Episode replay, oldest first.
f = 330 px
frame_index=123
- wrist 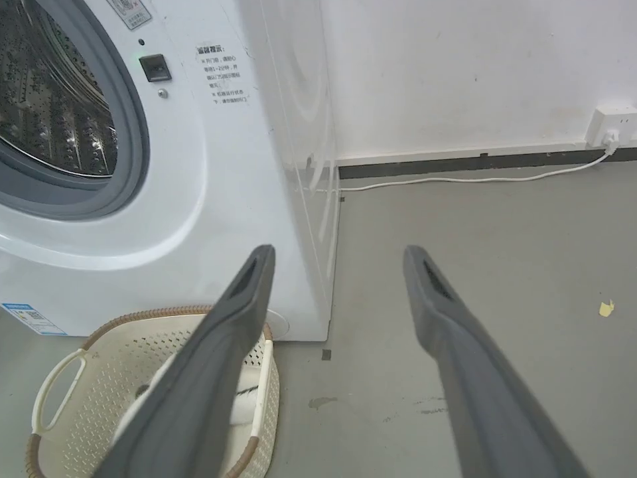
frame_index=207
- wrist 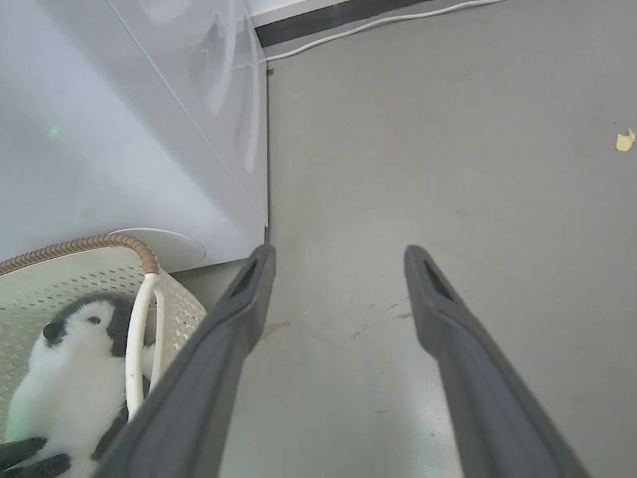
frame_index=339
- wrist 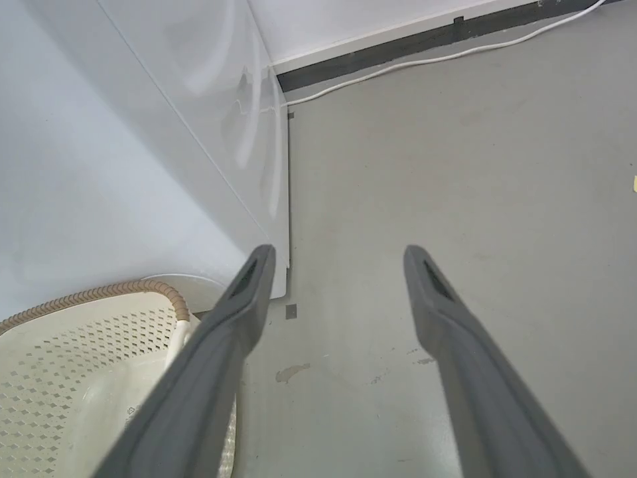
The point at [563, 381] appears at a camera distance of 32 cm.
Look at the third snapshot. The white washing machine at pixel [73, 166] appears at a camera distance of 23 cm.
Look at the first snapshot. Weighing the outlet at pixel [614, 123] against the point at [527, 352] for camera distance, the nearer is the point at [527, 352].
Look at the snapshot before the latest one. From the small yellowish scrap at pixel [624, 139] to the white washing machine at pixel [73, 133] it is 62 cm.
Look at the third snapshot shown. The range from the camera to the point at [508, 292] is 39 cm.
